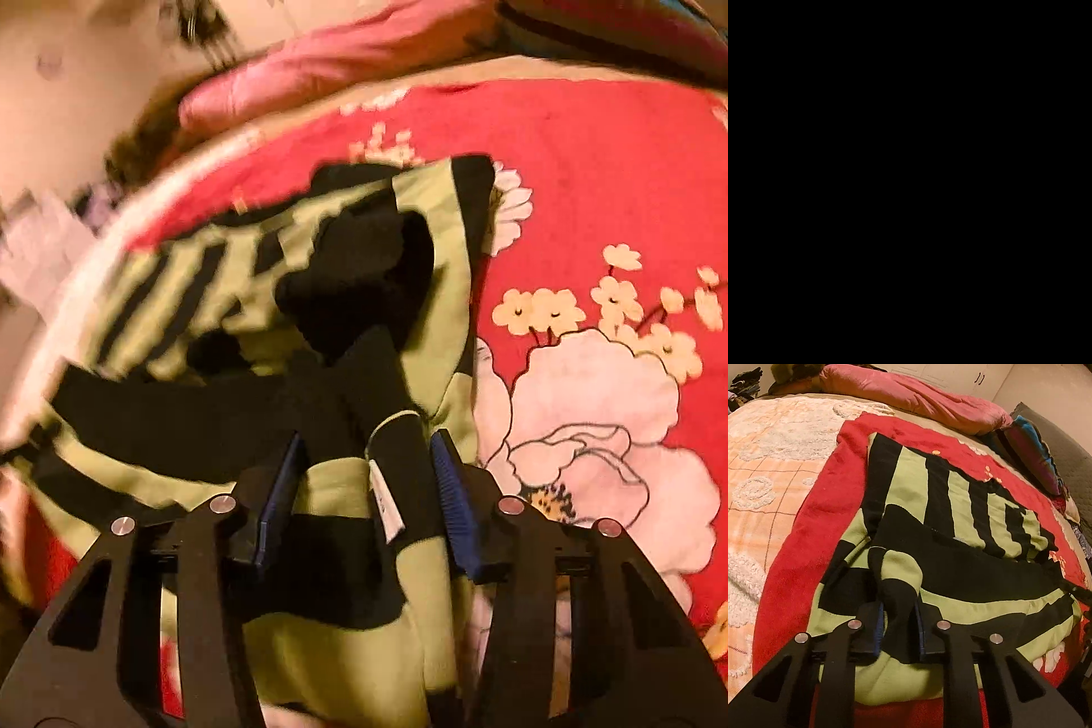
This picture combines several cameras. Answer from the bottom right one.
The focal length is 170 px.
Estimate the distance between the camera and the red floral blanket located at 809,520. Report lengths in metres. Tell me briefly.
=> Around 0.144 metres.
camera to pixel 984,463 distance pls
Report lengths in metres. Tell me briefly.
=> I'd estimate 0.435 metres.
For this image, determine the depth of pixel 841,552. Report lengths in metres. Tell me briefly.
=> It's about 0.126 metres away.
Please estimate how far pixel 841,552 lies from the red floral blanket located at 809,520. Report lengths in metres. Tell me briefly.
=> About 0.055 metres.
